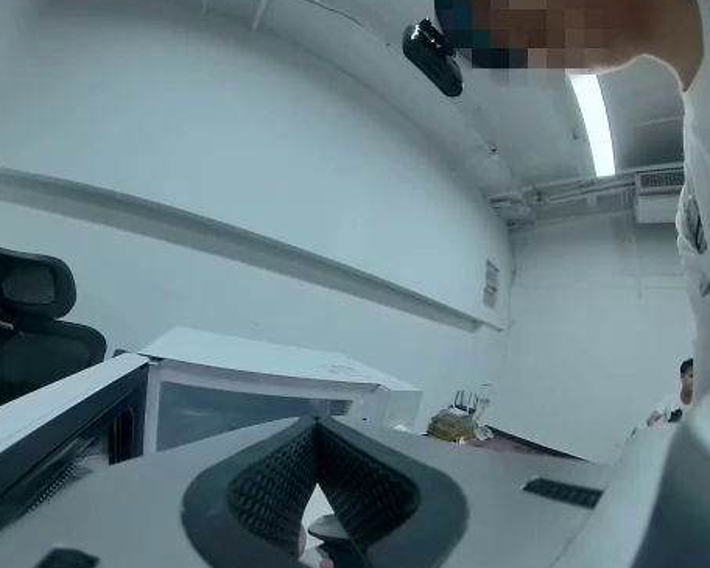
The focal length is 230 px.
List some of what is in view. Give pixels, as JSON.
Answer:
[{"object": "black office chair", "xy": [10, 305]}]

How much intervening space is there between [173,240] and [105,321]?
584mm

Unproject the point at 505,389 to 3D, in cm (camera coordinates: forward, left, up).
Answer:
(280.0, -206.7, -136.4)

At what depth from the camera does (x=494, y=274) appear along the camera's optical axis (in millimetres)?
2882

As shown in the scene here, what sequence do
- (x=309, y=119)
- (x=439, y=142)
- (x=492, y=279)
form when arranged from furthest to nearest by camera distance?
(x=492, y=279) > (x=439, y=142) > (x=309, y=119)

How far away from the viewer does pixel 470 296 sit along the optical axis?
249.6cm

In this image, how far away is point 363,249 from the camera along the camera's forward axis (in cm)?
163.1

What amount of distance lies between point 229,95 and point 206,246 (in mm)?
962

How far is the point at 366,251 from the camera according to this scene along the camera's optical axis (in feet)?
5.400

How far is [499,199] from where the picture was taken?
2.837 m

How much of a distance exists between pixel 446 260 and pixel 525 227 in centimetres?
207.3

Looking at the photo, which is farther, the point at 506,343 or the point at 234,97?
the point at 506,343

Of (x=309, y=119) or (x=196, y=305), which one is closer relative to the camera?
(x=196, y=305)

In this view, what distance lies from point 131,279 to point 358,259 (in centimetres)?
138.1

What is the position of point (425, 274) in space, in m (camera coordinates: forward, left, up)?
(2.025, -0.608, 0.083)

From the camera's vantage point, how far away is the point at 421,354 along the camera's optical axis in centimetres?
219.4

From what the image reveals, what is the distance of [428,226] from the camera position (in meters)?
2.081

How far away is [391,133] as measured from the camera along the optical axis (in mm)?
1881
